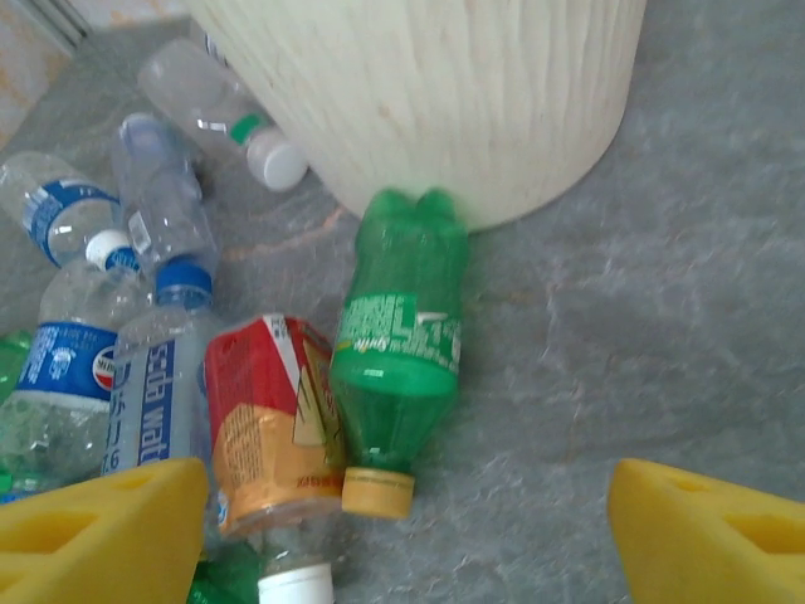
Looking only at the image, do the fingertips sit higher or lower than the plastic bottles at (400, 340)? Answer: lower
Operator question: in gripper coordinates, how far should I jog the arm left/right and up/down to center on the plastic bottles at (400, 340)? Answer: left by 0.003 metres and down by 0.037 metres
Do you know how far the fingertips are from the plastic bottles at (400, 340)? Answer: 0.121 metres
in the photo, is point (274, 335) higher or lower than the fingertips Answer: higher
